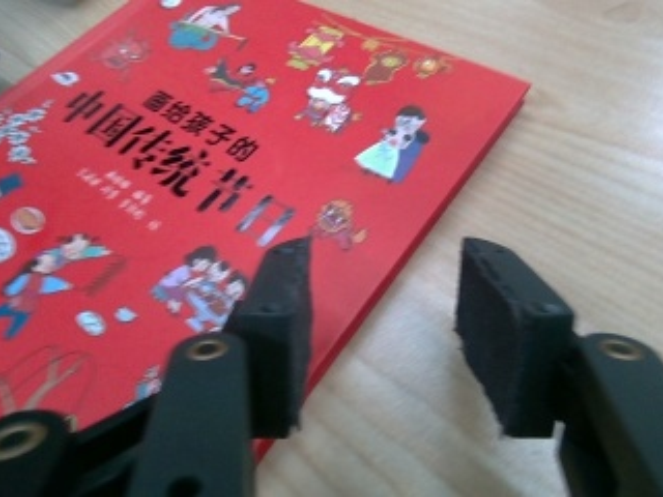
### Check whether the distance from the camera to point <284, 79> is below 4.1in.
no

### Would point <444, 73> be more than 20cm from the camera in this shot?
no

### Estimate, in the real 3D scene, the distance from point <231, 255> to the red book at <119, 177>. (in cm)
About 5.9cm apart.

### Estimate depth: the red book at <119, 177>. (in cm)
Roughly 15.4cm from the viewpoint.

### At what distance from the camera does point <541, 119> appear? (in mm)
The camera is 153mm from point <541, 119>.

